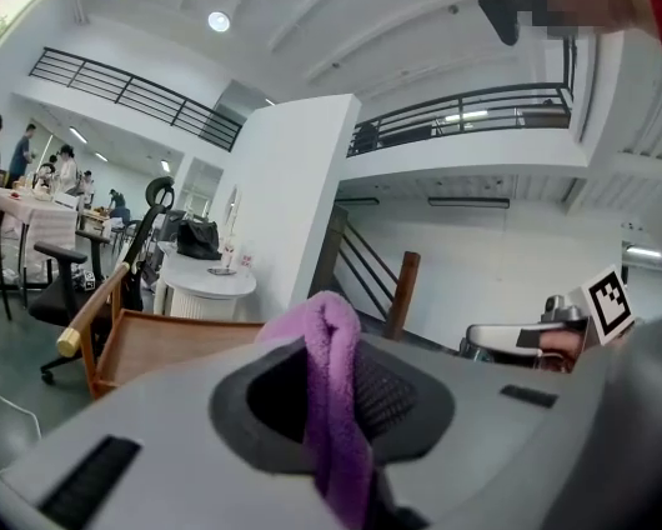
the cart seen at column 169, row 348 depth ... 0.35 m
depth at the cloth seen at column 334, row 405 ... 0.09 m
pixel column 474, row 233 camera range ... 2.54 m
